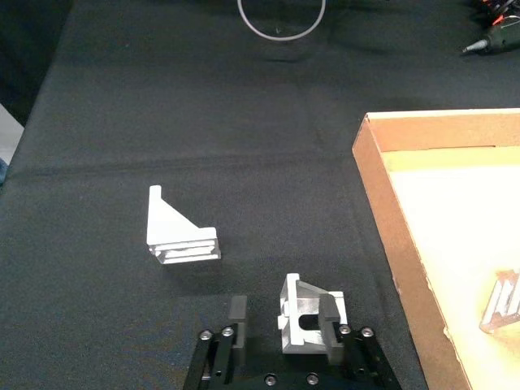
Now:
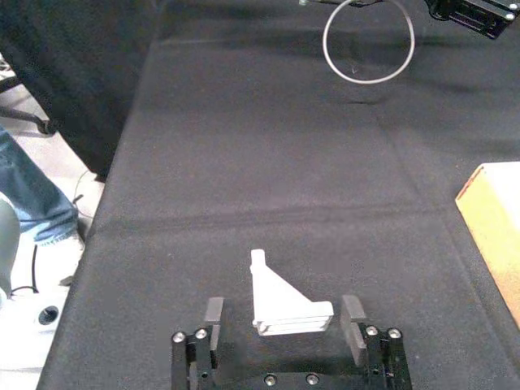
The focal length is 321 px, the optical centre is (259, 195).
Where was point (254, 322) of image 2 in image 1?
[150, 249]
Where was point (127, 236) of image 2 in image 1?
[40, 181]
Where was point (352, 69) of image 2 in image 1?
[276, 29]
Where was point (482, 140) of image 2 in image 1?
[385, 97]
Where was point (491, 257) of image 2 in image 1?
[372, 195]
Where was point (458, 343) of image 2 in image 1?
[334, 265]
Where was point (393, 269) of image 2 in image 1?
[288, 207]
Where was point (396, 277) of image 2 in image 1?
[290, 214]
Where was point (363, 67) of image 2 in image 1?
[287, 28]
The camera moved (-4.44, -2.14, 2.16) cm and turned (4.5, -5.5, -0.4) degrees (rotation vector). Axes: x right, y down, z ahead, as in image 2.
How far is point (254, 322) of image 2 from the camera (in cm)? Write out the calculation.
Match in image 1: (150, 249)
Lens distortion: small
Without the rotation = (150, 249) rotated by (-4.5, 5.5, 0.4) degrees = (181, 273)
Shift in x = 181 − 254 = -73 px
Pixels from centre = 181 − 259 = -78 px
Depth = (focal length × move right − pixels from centre × move ahead) / shift = (321 × (-4.44) − (-78) × 2.16) / (-73) = (-1425.24 − (-168.48)) / (-73) = -1256.76 / (-73) = 17.2 cm
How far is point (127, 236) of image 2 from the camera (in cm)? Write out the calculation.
Match in image 1: (40, 181)
Lens distortion: small
Without the rotation = (40, 181) rotated by (-4.5, 5.5, 0.4) degrees = (83, 205)
Shift in x = 83 − 127 = -44 px
Pixels from centre = 83 − 259 = -176 px
Depth = (focal length × move right − pixels from centre × move ahead) / shift = (321 × (-4.44) − (-176) × 2.16) / (-44) = (-1425.24 − (-380.16)) / (-44) = -1045.08 / (-44) = 23.8 cm
